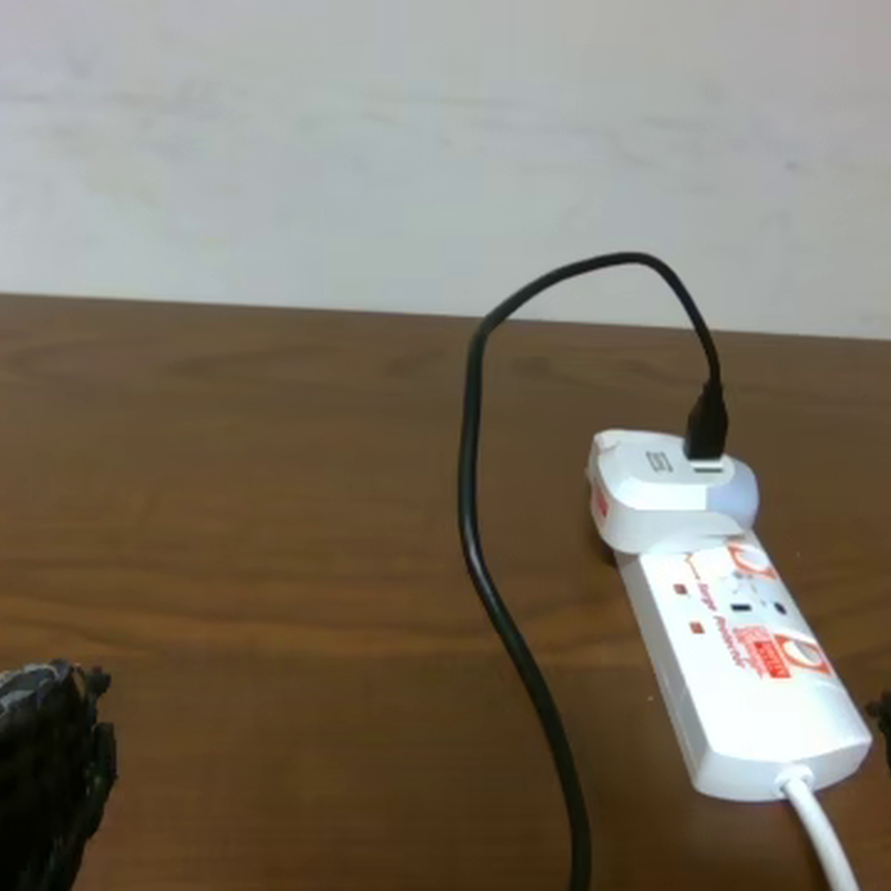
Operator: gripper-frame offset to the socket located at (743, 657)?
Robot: 0.098 meters to the right; 0.124 meters down; 0.165 meters forward
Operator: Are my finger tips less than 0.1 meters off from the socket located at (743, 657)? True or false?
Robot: false
